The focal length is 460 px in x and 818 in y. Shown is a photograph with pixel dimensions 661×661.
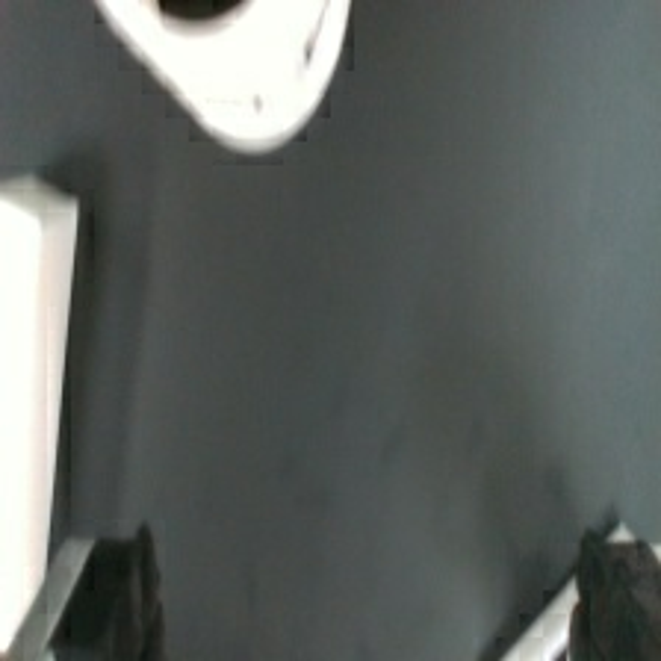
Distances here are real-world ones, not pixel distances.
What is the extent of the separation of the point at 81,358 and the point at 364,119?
144 mm

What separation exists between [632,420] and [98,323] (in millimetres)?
258

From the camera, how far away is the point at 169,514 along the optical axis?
9.04 inches

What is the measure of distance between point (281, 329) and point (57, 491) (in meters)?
0.117

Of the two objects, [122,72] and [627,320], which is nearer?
[122,72]

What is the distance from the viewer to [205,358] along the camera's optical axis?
219 millimetres

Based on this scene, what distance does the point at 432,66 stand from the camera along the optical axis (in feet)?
0.674

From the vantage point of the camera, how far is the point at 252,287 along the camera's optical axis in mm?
216

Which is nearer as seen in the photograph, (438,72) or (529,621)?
(438,72)

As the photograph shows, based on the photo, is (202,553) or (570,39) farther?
(202,553)

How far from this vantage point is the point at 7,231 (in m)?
0.187

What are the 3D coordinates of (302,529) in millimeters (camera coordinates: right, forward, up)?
(-16, 233, -58)

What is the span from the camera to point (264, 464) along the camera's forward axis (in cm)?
22.8

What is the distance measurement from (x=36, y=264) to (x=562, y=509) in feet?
0.815

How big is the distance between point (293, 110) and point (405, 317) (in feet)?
0.243

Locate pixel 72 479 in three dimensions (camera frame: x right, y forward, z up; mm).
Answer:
(-126, 225, -42)

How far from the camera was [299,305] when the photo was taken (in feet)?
0.714

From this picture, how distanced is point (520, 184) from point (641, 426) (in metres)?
0.095

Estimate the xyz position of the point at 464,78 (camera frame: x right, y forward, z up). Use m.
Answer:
(0.057, 0.207, 0.062)

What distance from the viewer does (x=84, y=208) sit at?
20.8 centimetres

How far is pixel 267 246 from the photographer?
21.3 centimetres
